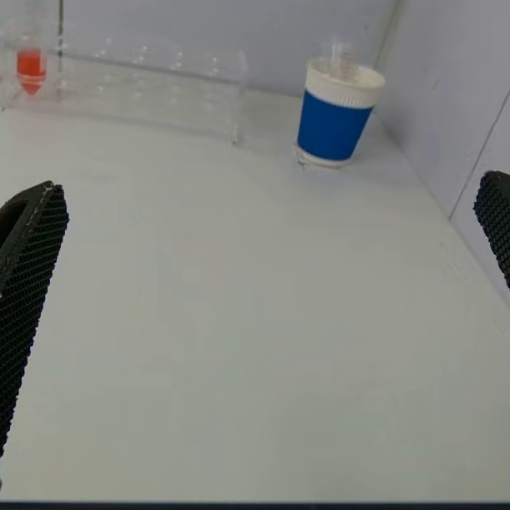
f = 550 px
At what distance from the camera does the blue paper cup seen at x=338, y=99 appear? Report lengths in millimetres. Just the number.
503

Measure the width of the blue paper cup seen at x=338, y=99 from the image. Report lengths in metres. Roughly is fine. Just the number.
0.06

